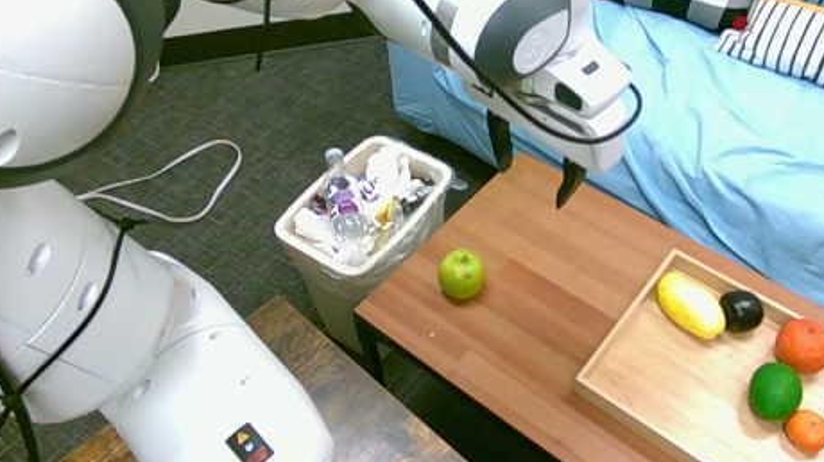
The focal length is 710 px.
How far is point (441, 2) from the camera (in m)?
0.574
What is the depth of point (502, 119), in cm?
80.4
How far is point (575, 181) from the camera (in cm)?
79.0
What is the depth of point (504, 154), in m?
0.841
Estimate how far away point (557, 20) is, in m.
0.582
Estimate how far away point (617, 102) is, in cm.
68.5
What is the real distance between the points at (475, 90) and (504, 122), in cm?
4.9
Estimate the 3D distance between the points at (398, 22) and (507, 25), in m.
0.107
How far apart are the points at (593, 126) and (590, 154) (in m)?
0.045
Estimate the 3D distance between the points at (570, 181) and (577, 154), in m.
0.053
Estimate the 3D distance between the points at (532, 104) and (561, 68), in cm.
8.0
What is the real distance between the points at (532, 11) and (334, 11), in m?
0.198
